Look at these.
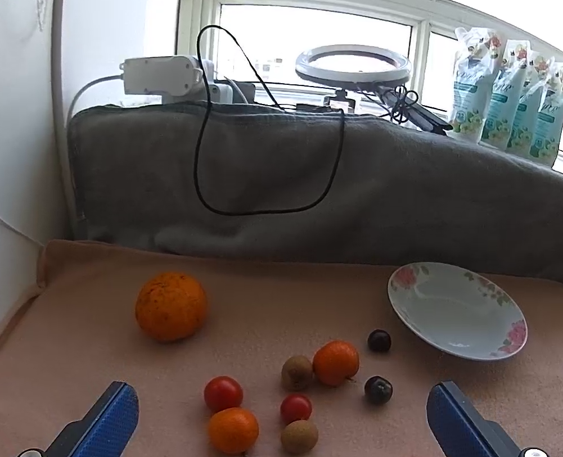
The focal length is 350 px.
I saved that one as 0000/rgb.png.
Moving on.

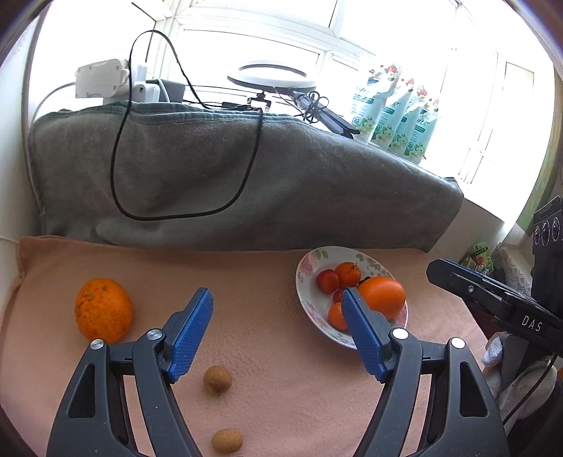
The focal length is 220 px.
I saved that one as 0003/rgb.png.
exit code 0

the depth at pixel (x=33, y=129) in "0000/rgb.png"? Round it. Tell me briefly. Measured from the camera, pixel (x=33, y=129) in "0000/rgb.png" is 33 centimeters away.
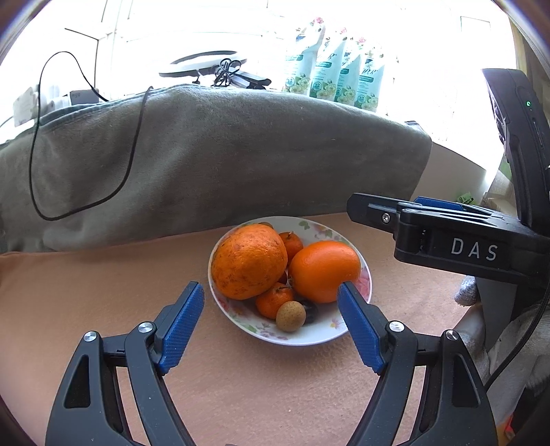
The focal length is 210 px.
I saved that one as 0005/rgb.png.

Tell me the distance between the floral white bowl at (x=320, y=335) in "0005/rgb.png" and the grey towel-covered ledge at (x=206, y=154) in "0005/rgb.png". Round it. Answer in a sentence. As the crow flies, the floral white bowl at (x=320, y=335) in "0005/rgb.png" to the grey towel-covered ledge at (x=206, y=154) in "0005/rgb.png" is 21 centimeters.
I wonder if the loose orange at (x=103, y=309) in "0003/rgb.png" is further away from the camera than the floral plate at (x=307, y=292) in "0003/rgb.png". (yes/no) No.
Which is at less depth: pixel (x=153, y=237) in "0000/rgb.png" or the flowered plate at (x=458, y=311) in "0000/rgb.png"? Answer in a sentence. Of pixel (x=153, y=237) in "0000/rgb.png" and the flowered plate at (x=458, y=311) in "0000/rgb.png", the lower depth value goes to the flowered plate at (x=458, y=311) in "0000/rgb.png".
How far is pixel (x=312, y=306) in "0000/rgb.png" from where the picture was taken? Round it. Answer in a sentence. The estimated depth of pixel (x=312, y=306) in "0000/rgb.png" from the camera is 38 centimeters.
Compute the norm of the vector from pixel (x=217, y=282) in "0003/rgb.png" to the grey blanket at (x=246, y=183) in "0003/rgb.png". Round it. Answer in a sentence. Between pixel (x=217, y=282) in "0003/rgb.png" and the grey blanket at (x=246, y=183) in "0003/rgb.png", the distance is 13 centimeters.
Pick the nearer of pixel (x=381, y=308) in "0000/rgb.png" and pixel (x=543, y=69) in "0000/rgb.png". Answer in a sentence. Measured from the camera, the closer of pixel (x=381, y=308) in "0000/rgb.png" and pixel (x=543, y=69) in "0000/rgb.png" is pixel (x=381, y=308) in "0000/rgb.png".
